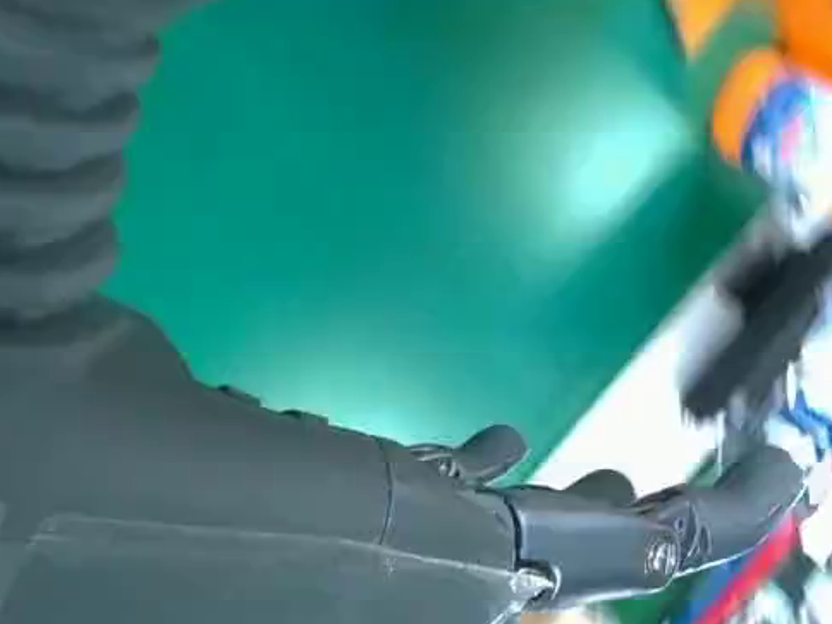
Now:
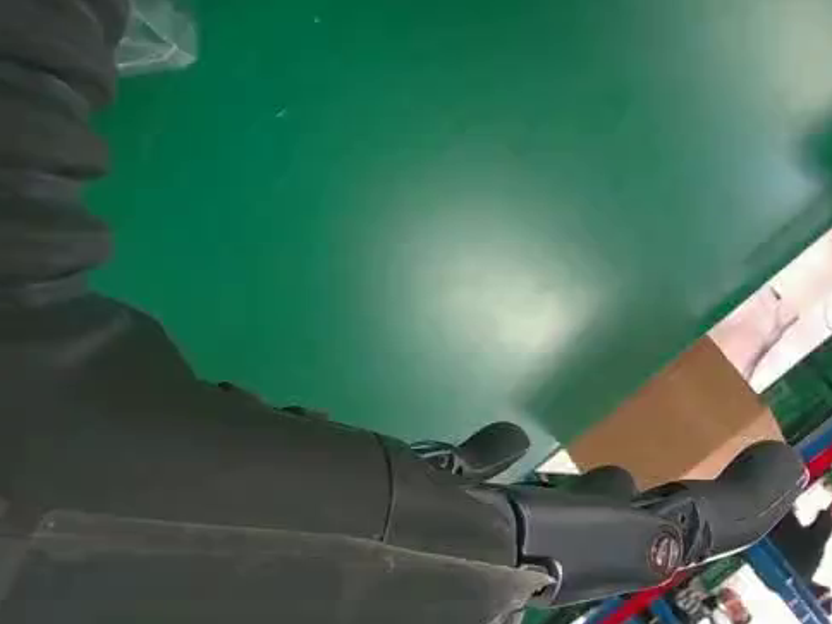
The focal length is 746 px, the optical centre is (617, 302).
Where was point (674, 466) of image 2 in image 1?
out of view
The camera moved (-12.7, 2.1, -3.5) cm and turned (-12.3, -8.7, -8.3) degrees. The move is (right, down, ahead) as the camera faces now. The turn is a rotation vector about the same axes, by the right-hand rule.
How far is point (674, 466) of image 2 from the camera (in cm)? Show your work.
In image 1: out of view, so can't triangulate
Depth by eye ~ 82.3 cm
